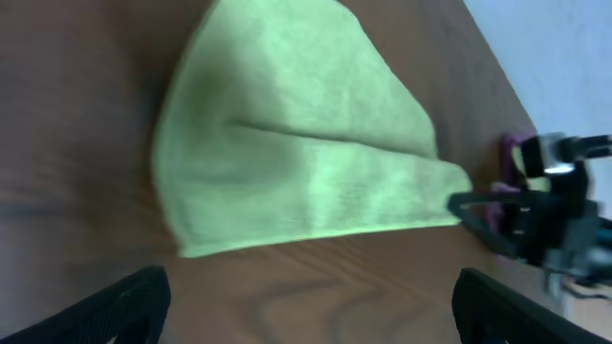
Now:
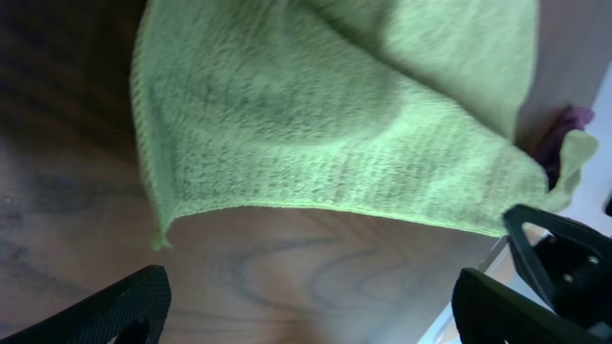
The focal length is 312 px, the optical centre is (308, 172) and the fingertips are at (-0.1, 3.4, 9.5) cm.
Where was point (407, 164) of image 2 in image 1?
[346, 191]
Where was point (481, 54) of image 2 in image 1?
[374, 115]
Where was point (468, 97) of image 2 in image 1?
[380, 141]
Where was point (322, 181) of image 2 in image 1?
[289, 220]
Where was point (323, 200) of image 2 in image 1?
[297, 233]
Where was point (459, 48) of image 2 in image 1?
[352, 115]
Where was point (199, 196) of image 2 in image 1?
[207, 243]
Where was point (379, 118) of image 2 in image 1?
[305, 167]
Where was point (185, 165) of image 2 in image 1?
[194, 223]
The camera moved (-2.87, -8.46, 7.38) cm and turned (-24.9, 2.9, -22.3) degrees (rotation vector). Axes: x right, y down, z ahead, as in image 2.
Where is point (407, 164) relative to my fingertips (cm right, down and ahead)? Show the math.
Same point in image 1: (346, 191)
Lens distortion: small
Corrected for the turn = (346, 191) rotated by (24.9, -2.9, 22.3) degrees = (349, 65)
Parallax in y = 65 - 164 = -99 px
Pixels from centre = 65 - 172 = -107 px
Depth = (focal length · move down - pixels from centre · move ahead) / parallax = (312 · (-8.46) - (-107) · 7.38) / (-99) = (-2639.52 - (-789.66)) / (-99) = -1849.86 / (-99) = 18.7 cm
Right of the camera = (x - centre x) · depth / focal length = (407 - 308) · 18.7 / 312 = 5.9 cm
Down from the camera = (y - centre y) · depth / focal length = (164 - 172) · 18.7 / 312 = -0.5 cm
From the fingertips = (right, down, depth) - fingertips = (5.9, -0.5, 18.7) - (-0.1, 3.4, 9.5) = (6.0, -3.9, 9.2) cm
Would closing now pinch that exact spot? no
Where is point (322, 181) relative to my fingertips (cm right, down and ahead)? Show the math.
Same point in image 1: (289, 220)
Lens distortion: small
Corrected for the turn = (289, 220) rotated by (24.9, -2.9, 22.3) degrees = (282, 70)
Parallax in y = 70 - 181 = -111 px
Pixels from centre = 70 - 172 = -102 px
Depth = (focal length · move down - pixels from centre · move ahead) / parallax = (312 · (-8.46) - (-102) · 7.38) / (-111) = (-2639.52 - (-752.76)) / (-111) = -1886.76 / (-111) = 17.0 cm
Right of the camera = (x - centre x) · depth / focal length = (322 - 308) · 17.0 / 312 = 0.8 cm
Down from the camera = (y - centre y) · depth / focal length = (181 - 172) · 17.0 / 312 = 0.5 cm
From the fingertips = (right, down, depth) - fingertips = (0.8, 0.5, 17.0) - (-0.1, 3.4, 9.5) = (0.9, -2.9, 7.5) cm
Would closing now pinch that exact spot? no
